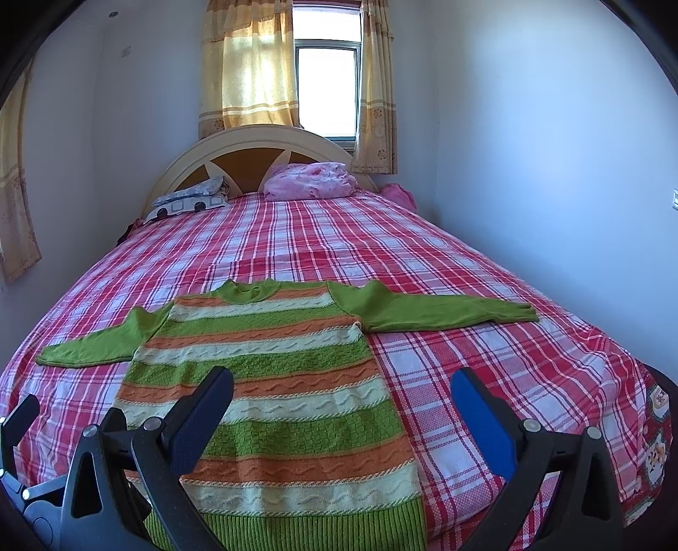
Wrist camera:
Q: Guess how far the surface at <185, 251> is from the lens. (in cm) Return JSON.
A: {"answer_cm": 82.5}
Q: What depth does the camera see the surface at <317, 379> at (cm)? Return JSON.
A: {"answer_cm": 33.0}
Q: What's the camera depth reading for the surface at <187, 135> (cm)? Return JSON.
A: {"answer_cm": 145.1}
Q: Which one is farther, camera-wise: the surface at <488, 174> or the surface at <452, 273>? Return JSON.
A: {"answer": "surface at <488, 174>"}
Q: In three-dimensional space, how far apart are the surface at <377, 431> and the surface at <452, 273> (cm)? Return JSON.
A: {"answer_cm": 47.3}
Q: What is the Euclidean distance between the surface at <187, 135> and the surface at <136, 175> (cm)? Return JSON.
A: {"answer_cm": 53.4}
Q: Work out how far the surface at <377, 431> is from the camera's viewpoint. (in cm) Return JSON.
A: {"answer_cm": 26.6}
